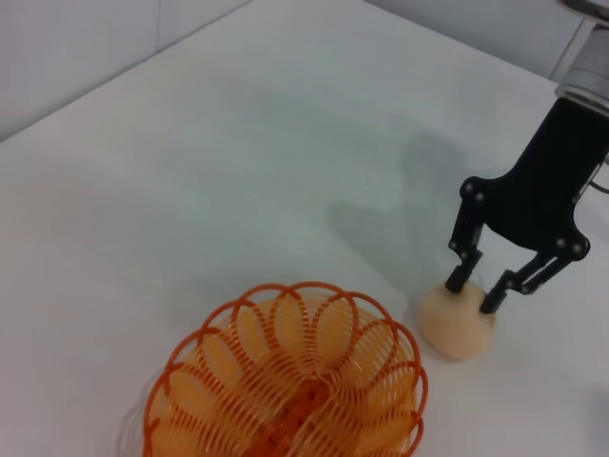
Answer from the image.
front-most of pixel (x=516, y=90), pixel (x=167, y=404): pixel (x=167, y=404)
estimated depth of pixel (x=73, y=290) (m): 0.389
pixel (x=110, y=326) z-depth (m): 0.376
distance from camera to pixel (x=485, y=342) (m): 0.418
camera proximity pixel (x=190, y=154) vs pixel (x=385, y=42): pixel (x=190, y=154)
